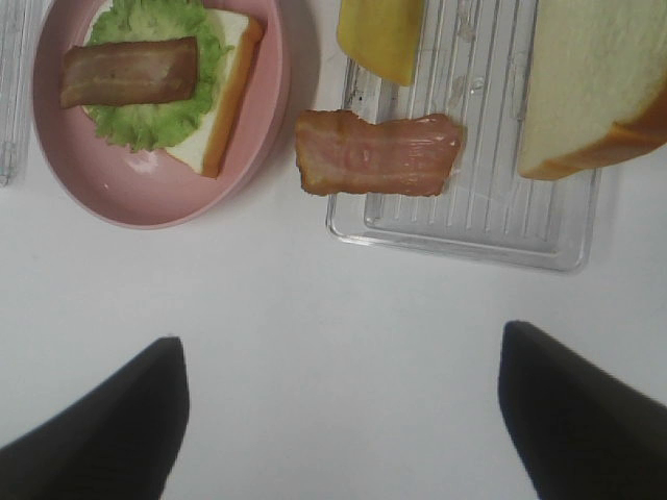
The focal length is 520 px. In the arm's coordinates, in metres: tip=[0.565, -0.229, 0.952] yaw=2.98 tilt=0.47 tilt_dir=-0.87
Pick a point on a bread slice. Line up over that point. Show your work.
Bread slice: at (596, 111)
Where the gripper would land: (449, 261)
Gap right in the image ≈ 0.066 m
Gap up in the image ≈ 0.073 m
Image right, in the arm's axes = (cos(yaw), sin(yaw)) = (cos(2.98), sin(2.98)) = (-0.987, 0.161)
Image up, in the arm's axes = (-sin(yaw), cos(yaw)) = (-0.161, -0.987)
Move = gap right × image right + gap up × image up = 0.066 × (-0.987, 0.161) + 0.073 × (-0.161, -0.987) = (-0.077, -0.061) m
New position = tip + move = (0.565, -0.229) + (-0.077, -0.061) = (0.488, -0.290) m
Distance to move = √((-0.077)² + (-0.061)²) = 0.098 m
Lined up before the move (within 0.02 m)? 0.098 ≥ 0.02, so no
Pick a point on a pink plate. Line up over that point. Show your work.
Pink plate: at (142, 190)
Where the gripper would land: (449, 261)
Gap right in the image ≈ -0.221 m
Gap up in the image ≈ 0.042 m
Image right, in the arm's axes = (cos(yaw), sin(yaw)) = (cos(2.98), sin(2.98)) = (-0.987, 0.161)
Image up, in the arm's axes = (-sin(yaw), cos(yaw)) = (-0.161, -0.987)
Move = gap right × image right + gap up × image up = -0.221 × (-0.987, 0.161) + 0.042 × (-0.161, -0.987) = (0.211, -0.077) m
New position = tip + move = (0.565, -0.229) + (0.211, -0.077) = (0.776, -0.306) m
Distance to move = √(0.211² + (-0.077)²) = 0.225 m
Lined up before the move (within 0.02 m)? 0.225 ≥ 0.02, so no
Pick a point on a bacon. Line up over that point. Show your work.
Bacon: at (346, 155)
Where the gripper would land: (449, 261)
Gap right in the image ≈ -0.051 m
Gap up in the image ≈ 0.062 m
Image right, in the arm's axes = (cos(yaw), sin(yaw)) = (cos(2.98), sin(2.98)) = (-0.987, 0.161)
Image up, in the arm's axes = (-sin(yaw), cos(yaw)) = (-0.161, -0.987)
Move = gap right × image right + gap up × image up = -0.051 × (-0.987, 0.161) + 0.062 × (-0.161, -0.987) = (0.040, -0.069) m
New position = tip + move = (0.565, -0.229) + (0.040, -0.069) = (0.605, -0.298) m
Distance to move = √(0.040² + (-0.069)²) = 0.080 m
Lined up before the move (within 0.02 m)? 0.080 ≥ 0.02, so no
